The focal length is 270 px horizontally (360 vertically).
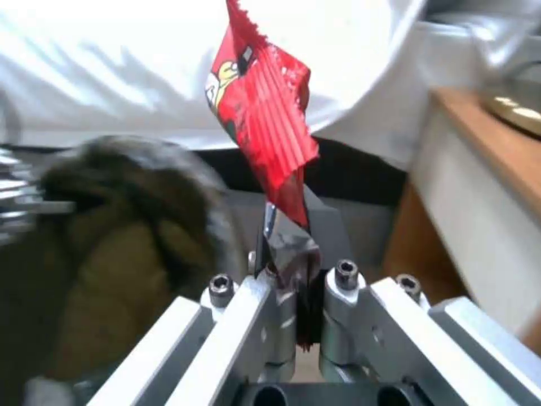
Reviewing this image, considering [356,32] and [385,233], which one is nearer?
[356,32]

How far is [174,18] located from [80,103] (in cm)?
23.4

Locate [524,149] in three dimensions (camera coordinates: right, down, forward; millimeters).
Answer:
(375, -58, 402)

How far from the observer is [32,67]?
518 millimetres

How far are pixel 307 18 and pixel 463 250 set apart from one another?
397mm

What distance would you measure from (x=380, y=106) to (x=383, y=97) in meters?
0.017

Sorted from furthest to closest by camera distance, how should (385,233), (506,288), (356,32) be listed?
(385,233) > (356,32) > (506,288)

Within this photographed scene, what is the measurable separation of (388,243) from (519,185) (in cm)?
41.5

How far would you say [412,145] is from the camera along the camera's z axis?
0.607 metres

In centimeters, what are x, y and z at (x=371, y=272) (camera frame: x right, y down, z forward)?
(28.6, 15.0, 77.8)

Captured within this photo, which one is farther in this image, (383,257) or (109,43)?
(383,257)

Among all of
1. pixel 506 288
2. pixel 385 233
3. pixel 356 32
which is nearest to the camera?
pixel 506 288

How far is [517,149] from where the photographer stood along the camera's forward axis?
40.0 cm

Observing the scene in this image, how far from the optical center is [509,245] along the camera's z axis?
1.186ft

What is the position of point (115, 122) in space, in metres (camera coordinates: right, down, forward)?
(-0.314, -0.121, 0.552)

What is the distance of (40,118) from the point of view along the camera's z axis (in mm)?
563

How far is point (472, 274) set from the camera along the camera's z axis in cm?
43.2

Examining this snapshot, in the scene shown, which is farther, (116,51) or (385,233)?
(385,233)

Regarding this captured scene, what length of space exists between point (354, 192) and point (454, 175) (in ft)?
0.748

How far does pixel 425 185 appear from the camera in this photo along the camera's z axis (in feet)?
1.945

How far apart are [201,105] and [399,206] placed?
51.1cm

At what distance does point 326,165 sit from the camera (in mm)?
645

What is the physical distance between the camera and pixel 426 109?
0.571m
